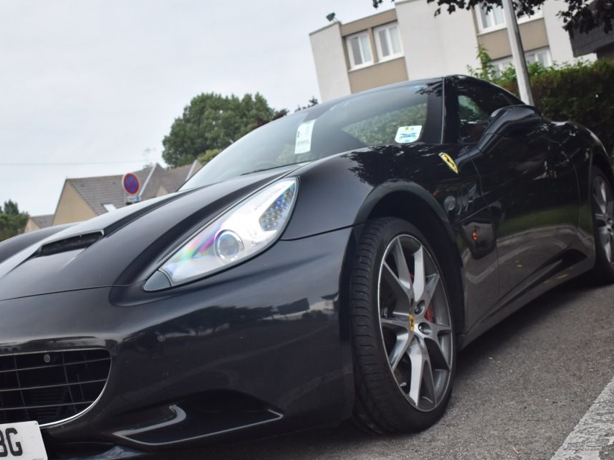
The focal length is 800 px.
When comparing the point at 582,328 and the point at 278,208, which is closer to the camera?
the point at 278,208

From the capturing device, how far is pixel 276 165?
139 inches

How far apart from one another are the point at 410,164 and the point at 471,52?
30238 mm

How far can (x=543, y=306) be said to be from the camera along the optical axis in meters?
4.69

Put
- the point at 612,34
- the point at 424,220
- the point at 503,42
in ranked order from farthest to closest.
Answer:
the point at 503,42 > the point at 612,34 > the point at 424,220

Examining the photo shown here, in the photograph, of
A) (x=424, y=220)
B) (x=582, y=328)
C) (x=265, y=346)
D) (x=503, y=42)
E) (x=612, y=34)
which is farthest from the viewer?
(x=503, y=42)

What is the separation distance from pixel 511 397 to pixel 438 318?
0.38 metres

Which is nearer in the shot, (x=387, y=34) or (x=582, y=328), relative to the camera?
(x=582, y=328)

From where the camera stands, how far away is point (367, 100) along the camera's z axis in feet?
12.7

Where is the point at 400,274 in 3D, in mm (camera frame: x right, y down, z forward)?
(323, 155, 2823)

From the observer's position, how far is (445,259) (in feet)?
10.3

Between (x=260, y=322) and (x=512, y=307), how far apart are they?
172cm

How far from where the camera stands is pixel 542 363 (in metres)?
3.37

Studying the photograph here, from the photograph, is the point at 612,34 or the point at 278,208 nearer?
the point at 278,208

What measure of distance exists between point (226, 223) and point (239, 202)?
0.13 m

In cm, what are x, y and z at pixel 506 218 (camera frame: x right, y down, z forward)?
(87, -5, 360)

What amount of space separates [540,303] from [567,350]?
4.23ft

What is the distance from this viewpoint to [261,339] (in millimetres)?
2303

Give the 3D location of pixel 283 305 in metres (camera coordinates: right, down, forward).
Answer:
(-0.07, 0.22, 2.35)

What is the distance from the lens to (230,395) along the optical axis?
230 centimetres

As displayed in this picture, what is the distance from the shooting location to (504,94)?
4.76 metres

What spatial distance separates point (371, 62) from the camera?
34.3 m

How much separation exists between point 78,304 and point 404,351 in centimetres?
109
